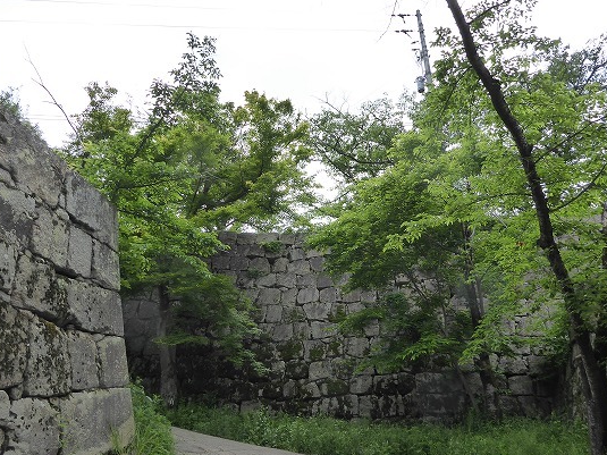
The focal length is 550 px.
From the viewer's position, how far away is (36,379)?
3900 millimetres

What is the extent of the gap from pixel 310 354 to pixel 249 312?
1524 mm

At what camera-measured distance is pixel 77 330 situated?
15.2ft

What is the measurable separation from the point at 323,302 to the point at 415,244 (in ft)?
10.9

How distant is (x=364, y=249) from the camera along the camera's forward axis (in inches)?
334

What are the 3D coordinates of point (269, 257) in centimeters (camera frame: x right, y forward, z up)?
(-72, 1175, -63)

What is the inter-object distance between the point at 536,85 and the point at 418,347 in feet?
14.1

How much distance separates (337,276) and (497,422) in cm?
338

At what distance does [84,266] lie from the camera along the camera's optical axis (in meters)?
4.87

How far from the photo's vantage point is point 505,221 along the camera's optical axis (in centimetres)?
555

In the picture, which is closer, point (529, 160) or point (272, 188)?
point (529, 160)

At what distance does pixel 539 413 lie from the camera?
29.4ft

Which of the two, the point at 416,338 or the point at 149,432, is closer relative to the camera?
the point at 149,432

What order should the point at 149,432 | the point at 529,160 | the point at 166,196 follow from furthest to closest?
1. the point at 166,196
2. the point at 149,432
3. the point at 529,160

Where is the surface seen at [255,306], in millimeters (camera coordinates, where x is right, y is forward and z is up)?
(-975, 11339, -1629)

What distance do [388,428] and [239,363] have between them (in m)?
3.05

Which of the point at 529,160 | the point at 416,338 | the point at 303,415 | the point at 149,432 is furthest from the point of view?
the point at 303,415

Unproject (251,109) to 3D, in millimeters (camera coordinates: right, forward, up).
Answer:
(-1325, 14134, 2998)

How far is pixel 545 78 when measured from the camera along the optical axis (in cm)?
470

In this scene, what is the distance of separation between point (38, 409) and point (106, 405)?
3.23ft

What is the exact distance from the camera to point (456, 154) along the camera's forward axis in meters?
7.56

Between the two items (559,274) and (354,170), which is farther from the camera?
(354,170)

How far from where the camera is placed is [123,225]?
721 centimetres
